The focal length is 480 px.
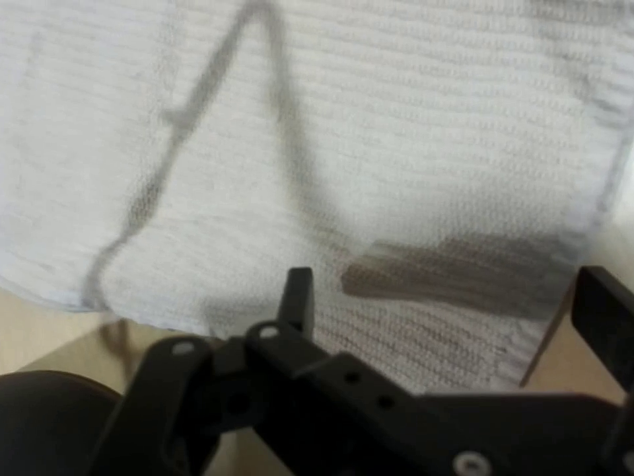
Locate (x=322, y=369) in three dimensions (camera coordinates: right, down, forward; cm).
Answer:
(0.1, 2.6, 9.5)

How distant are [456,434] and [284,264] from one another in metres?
0.129

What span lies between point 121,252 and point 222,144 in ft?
0.221

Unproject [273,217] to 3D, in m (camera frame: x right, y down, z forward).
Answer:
(-0.018, -0.008, 0.200)

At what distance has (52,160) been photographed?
247 mm

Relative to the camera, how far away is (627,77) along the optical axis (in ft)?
0.490

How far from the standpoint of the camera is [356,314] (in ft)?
0.613

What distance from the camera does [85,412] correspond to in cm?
21.3

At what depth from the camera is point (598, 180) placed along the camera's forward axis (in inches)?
6.06

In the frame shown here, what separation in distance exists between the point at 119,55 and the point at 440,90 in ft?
0.496

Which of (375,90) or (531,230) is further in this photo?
(375,90)

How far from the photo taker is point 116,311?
0.221m

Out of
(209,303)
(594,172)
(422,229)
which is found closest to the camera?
(594,172)

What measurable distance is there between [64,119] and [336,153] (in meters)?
0.142

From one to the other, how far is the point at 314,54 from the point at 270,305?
10.3 cm

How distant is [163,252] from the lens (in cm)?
21.7

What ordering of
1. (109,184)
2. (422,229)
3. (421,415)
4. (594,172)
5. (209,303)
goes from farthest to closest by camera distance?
(109,184)
(209,303)
(422,229)
(594,172)
(421,415)

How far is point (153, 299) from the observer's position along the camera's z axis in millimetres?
214

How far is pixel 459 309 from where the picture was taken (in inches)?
6.78

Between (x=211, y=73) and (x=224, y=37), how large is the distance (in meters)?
0.016

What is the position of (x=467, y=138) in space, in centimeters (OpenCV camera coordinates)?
(5.4, -3.6, 17.1)

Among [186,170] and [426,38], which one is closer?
[426,38]

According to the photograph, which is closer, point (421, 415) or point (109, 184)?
point (421, 415)
